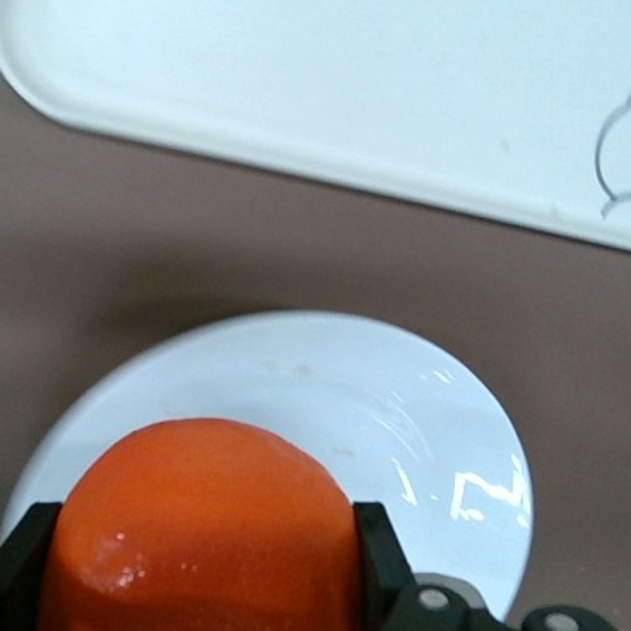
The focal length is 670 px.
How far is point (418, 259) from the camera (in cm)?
28.6
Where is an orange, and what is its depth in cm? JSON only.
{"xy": [206, 561], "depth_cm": 12.2}
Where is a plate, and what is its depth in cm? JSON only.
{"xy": [407, 430], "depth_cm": 29.7}
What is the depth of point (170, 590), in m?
0.119
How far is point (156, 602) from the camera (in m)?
0.119
